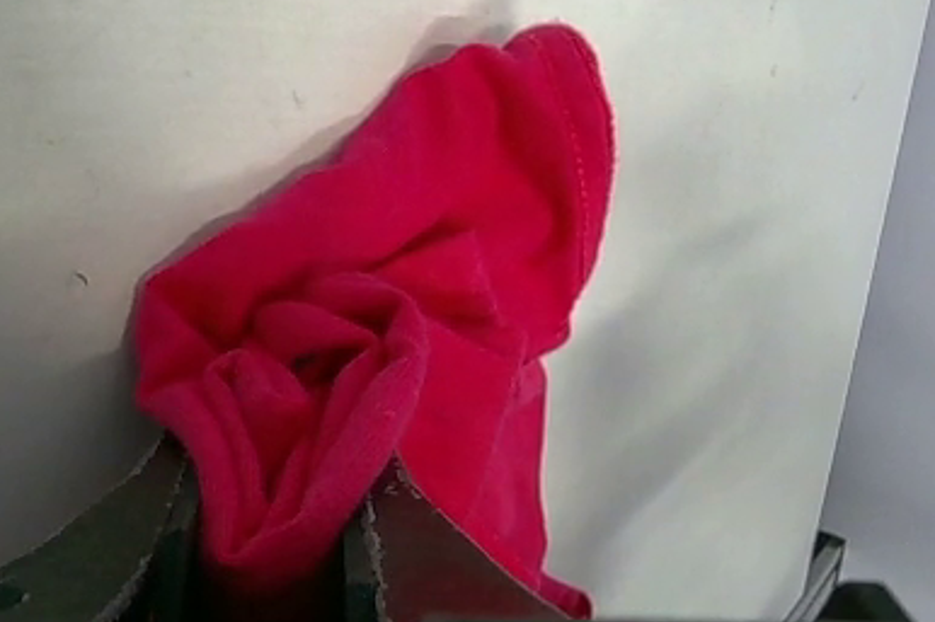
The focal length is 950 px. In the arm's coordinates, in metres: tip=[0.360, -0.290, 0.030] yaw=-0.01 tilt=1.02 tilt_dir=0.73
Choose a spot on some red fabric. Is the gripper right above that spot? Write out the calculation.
Red fabric: at (396, 298)
Spot straight below the gripper: (217, 402)
Gap right in the image ≈ 0.015 m
Gap up in the image ≈ 0.020 m
Image right, in the arm's axes = (cos(yaw), sin(yaw)) = (cos(-0.01), sin(-0.01)) = (1.000, -0.010)
Image up, in the arm's axes = (-sin(yaw), cos(yaw)) = (0.010, 1.000)
Move = gap right * image right + gap up * image up = 0.015 * (1.000, -0.010) + 0.020 * (0.010, 1.000) = (0.015, 0.020) m
Target = tip + move = (0.360, -0.290) + (0.015, 0.020) = (0.375, -0.270) m
Distance to move = sqrt(0.015^2 + 0.020^2) = 0.025 m
Lined up (within 0.02 m)? 0.025 >= 0.02, so no
